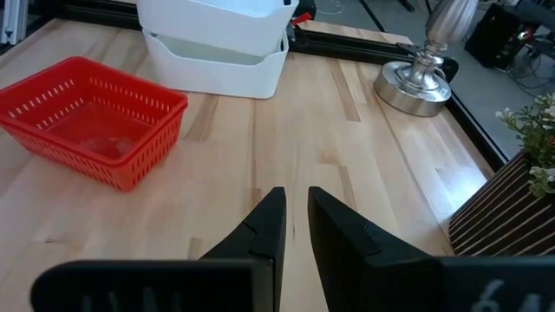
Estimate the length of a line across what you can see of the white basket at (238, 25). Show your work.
Actual size: about 17.4 cm
Opposite edges: (143, 28), (284, 28)
Size in pixels = 284 - 143 = 141 px
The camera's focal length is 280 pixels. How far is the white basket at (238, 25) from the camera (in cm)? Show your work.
Depth = focal length * actual size / size in pixels = 280 * 17.4 / 141 = 34.6 cm
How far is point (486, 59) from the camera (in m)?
2.70
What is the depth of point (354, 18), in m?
2.91
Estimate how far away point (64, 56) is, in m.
0.42
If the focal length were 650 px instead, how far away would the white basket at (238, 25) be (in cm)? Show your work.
Depth = focal length * actual size / size in pixels = 650 * 17.4 / 141 = 80.2 cm
